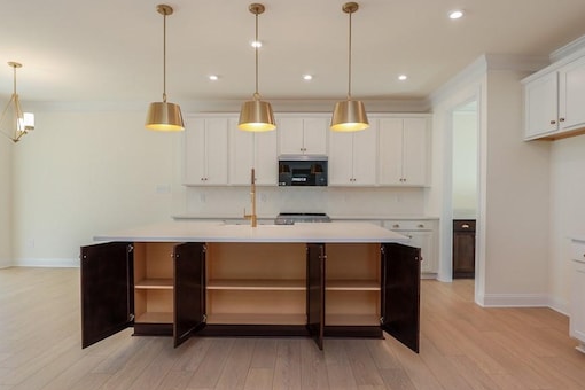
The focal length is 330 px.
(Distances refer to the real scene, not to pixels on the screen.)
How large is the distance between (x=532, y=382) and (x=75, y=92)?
19.5ft

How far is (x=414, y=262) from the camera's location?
2203 millimetres

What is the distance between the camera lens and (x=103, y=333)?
2.38 metres

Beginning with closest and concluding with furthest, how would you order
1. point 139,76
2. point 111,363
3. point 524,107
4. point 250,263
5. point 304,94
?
1. point 111,363
2. point 250,263
3. point 524,107
4. point 139,76
5. point 304,94

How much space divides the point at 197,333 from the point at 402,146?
3754 mm

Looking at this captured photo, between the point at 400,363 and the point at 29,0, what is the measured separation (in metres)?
3.79

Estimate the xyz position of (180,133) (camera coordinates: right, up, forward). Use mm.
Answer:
(-1758, 964, 5156)

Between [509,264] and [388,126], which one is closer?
[509,264]

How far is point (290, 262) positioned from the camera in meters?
2.81

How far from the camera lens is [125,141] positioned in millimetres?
5207

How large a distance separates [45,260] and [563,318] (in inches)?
272

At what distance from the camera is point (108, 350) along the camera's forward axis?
2.49 m

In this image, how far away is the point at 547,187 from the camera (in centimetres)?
344

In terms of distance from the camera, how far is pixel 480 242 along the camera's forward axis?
11.6 feet

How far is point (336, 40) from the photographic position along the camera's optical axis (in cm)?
304

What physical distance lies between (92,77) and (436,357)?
4.73 m

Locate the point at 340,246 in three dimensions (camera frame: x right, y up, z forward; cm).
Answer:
(41, -44, 280)

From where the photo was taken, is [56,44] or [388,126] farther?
[388,126]

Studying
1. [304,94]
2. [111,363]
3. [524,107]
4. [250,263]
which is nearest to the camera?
[111,363]

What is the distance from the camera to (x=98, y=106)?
5176mm

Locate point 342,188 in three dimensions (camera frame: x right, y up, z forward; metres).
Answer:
(0.78, 0.10, 5.14)

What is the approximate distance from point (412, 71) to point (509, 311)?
2804mm

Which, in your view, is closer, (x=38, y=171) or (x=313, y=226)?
(x=313, y=226)
